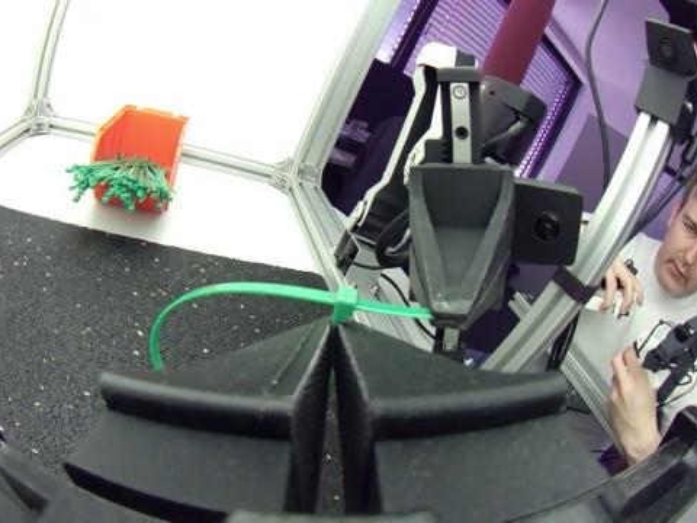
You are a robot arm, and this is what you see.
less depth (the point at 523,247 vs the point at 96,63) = point at 523,247
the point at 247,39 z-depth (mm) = 584
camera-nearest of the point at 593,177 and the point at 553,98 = point at 593,177
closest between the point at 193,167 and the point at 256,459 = point at 256,459
